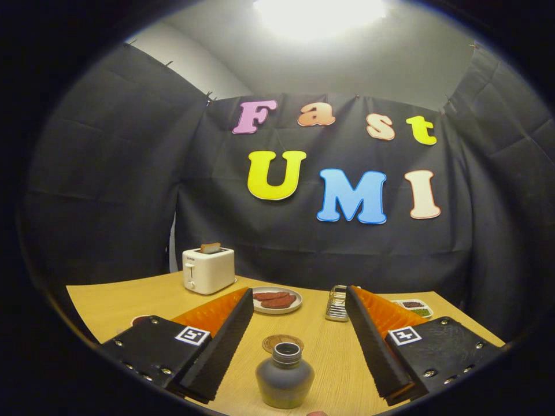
<question>the depth at the small tray @ (x=414, y=307)?
A. 388 millimeters
B. 37 millimeters
C. 178 millimeters
D. 82 millimeters</question>
<answer>A. 388 millimeters</answer>
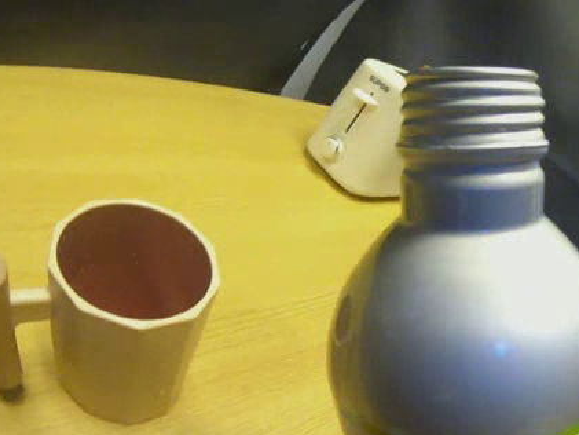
<question>the depth at the spot at (x=413, y=280)?
A. 243 millimeters
B. 135 millimeters
C. 42 millimeters
D. 75 millimeters</question>
<answer>D. 75 millimeters</answer>
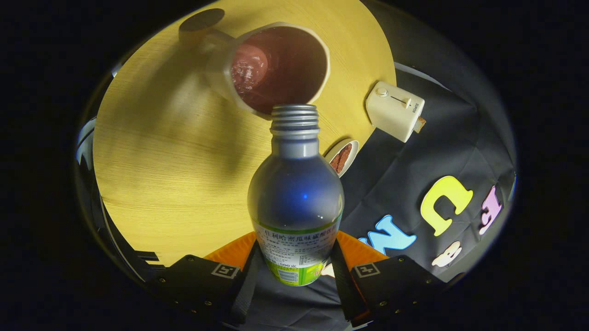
<question>the depth at the white toaster @ (x=396, y=111)?
A. 188 millimeters
B. 339 millimeters</question>
<answer>B. 339 millimeters</answer>
